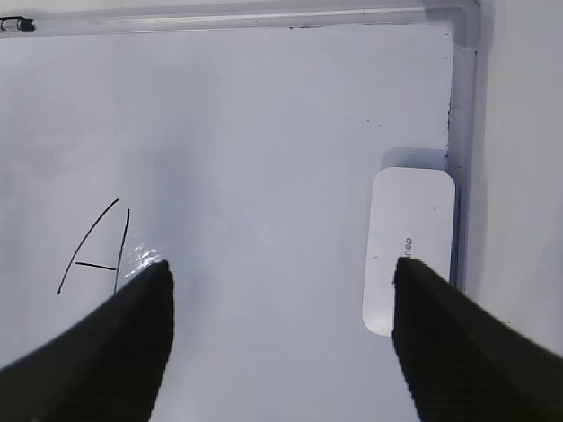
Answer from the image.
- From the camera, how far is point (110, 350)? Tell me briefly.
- Along the camera's viewing axis, point (110, 350) is 3.3 inches out.
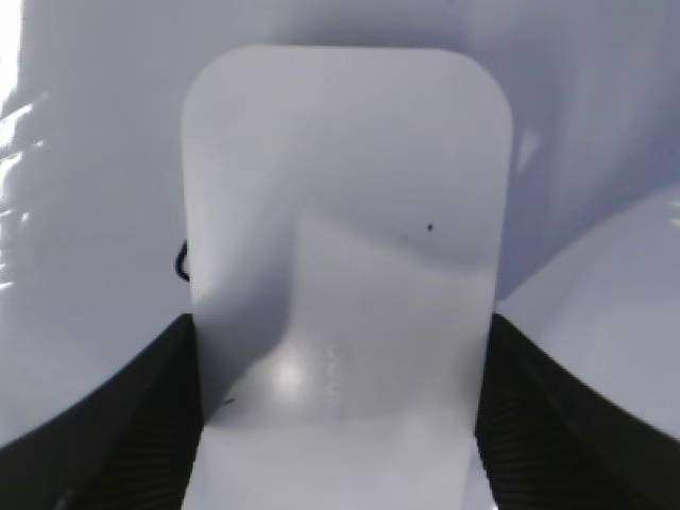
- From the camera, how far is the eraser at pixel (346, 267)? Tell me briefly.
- Along the camera's viewing axis, the eraser at pixel (346, 267) is 4.0 inches out.
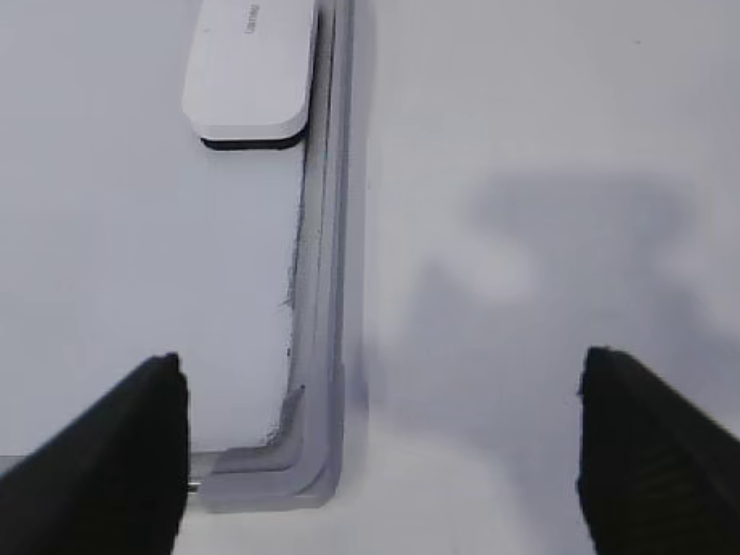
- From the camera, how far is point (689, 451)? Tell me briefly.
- Along the camera's viewing axis, point (689, 451) is 3.5 inches out.
